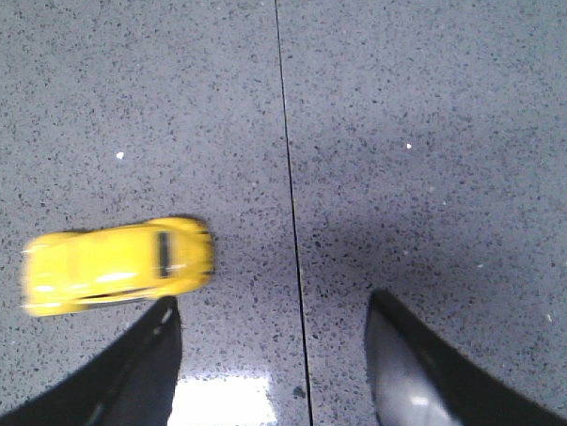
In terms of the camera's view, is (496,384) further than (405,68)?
No

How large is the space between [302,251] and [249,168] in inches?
2.49

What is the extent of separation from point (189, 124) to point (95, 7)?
109 millimetres

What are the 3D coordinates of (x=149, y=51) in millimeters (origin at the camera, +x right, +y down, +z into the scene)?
(-91, -110, 313)

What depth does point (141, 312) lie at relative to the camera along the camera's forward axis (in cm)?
28.4

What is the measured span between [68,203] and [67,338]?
0.083m

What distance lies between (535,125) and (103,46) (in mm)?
292

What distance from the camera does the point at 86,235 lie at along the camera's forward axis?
0.882ft

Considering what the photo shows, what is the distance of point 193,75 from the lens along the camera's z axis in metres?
0.310

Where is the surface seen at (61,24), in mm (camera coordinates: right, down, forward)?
(-153, -129, 315)

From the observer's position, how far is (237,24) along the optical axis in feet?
1.039

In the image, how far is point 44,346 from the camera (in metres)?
0.280

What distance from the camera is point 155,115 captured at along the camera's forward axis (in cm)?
30.5

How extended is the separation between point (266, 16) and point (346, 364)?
23.4 centimetres

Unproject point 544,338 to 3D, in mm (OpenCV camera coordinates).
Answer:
(155, 74, 282)

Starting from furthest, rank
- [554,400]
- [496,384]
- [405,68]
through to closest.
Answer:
[405,68] > [554,400] > [496,384]

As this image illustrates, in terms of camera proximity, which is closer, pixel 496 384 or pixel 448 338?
pixel 496 384

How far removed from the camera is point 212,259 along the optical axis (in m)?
0.289

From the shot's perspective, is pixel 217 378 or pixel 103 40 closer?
pixel 217 378

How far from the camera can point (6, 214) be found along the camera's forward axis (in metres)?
0.293

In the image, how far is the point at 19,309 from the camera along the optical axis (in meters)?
0.283

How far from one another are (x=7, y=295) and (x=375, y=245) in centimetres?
22.9

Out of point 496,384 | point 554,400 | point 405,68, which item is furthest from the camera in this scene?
point 405,68
